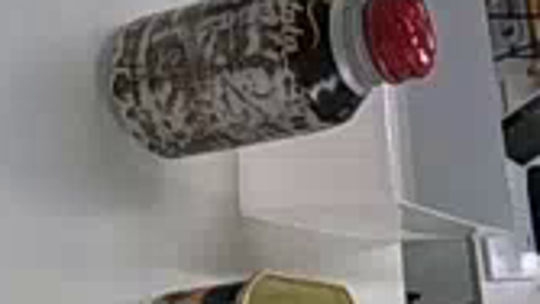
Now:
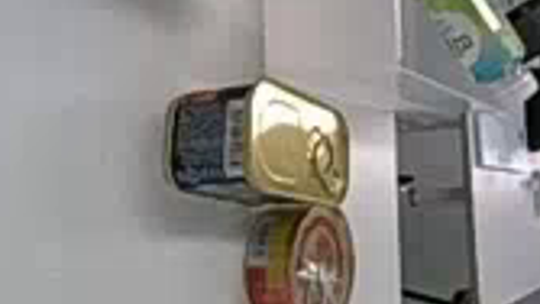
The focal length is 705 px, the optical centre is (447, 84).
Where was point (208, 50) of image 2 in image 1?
[193, 232]
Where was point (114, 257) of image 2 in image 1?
out of view
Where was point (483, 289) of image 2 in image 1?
out of view
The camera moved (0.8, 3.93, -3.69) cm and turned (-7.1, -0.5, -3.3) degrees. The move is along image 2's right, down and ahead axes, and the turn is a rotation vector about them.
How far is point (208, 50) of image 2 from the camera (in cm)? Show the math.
In image 1: (193, 232)
Lens distortion: small
Corrected for the turn = (193, 232) rotated by (7.1, 0.5, 3.3) degrees = (199, 128)
Shift in y = 128 − 50 = 78 px
Pixels from centre = 128 − 84 = 44 px
Depth = (focal length × move down − pixels from centre × move ahead) ÷ shift = (705 × 3.93 − 44 × (-3.69)) ÷ 78 = (2770.65 − (-162.36)) ÷ 78 = 2933.01 ÷ 78 = 37.6 cm
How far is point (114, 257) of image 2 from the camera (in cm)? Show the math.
In image 1: out of view, so can't triangulate
Depth ≈ 29.0 cm
